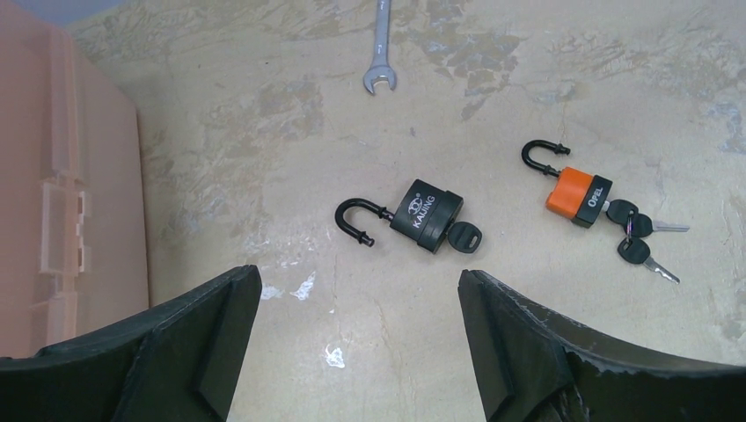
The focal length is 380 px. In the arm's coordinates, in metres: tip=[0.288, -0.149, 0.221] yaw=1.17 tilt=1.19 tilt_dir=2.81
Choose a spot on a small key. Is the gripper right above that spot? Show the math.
Small key: pixel (632, 250)
Going straight down, the gripper lands at: (404, 317)
Offset right in the image ≈ 0.200 m
Offset up in the image ≈ 0.053 m
Image right, in the arm's axes = (cos(yaw), sin(yaw)) = (cos(1.17), sin(1.17)) = (0.390, 0.921)
Image up, in the arm's axes = (-sin(yaw), cos(yaw)) = (-0.921, 0.390)
Move = offset right * image right + offset up * image up = 0.200 * (0.390, 0.921) + 0.053 * (-0.921, 0.390) = (0.029, 0.205) m
New position = tip + move = (0.288, -0.149) + (0.029, 0.205) = (0.317, 0.056) m
Length of the move = sqrt(0.029^2 + 0.205^2) = 0.207 m
Lined up (within 0.02 m)? 0.207 >= 0.02, so no
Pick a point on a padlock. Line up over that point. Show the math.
Padlock: pixel (576, 200)
Going straight down, the gripper lands at: (404, 317)
Offset right in the image ≈ 0.154 m
Offset up in the image ≈ 0.095 m
Image right, in the arm's axes = (cos(yaw), sin(yaw)) = (cos(1.17), sin(1.17)) = (0.390, 0.921)
Image up, in the arm's axes = (-sin(yaw), cos(yaw)) = (-0.921, 0.390)
Move = offset right * image right + offset up * image up = 0.154 * (0.390, 0.921) + 0.095 * (-0.921, 0.390) = (-0.027, 0.179) m
New position = tip + move = (0.288, -0.149) + (-0.027, 0.179) = (0.261, 0.030) m
Length of the move = sqrt((-0.027)^2 + 0.179^2) = 0.181 m
Already lined up (within 0.02 m)? 0.181 >= 0.02, so no
